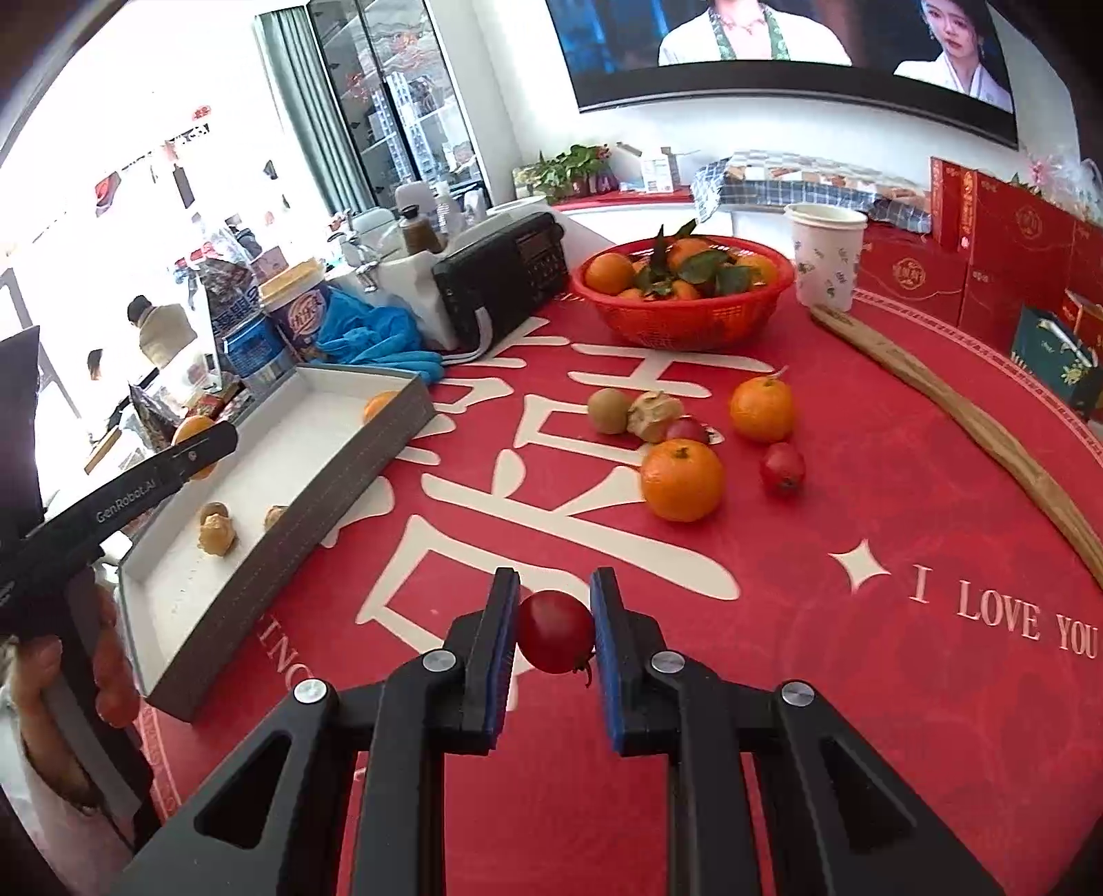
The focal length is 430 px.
Suppose two grippers wait at opposite side edges of the image. Which one, right or left, has the shorter reach to the paper cup?
Answer:
right
Sweeping upward from the bottom border of the picture, would the paper cup be reached after the orange @ (680,471)?
Answer:
yes
